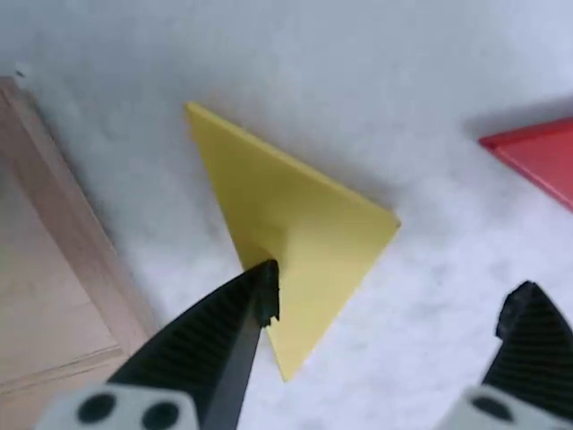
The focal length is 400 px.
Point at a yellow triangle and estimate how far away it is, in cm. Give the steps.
Position in the image: (289, 214)
Opposite edges: (235, 242), (359, 195)
Span in pixels = sqrt((359 - 235)^2 + (242 - 195)^2) = 133 px
Real span: about 3.9 cm
Depth = focal length * real span / span in pixels = 400 * 3.9 / 133 = 11.7 cm
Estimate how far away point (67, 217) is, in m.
0.110
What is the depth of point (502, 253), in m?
0.131
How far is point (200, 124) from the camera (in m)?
0.107
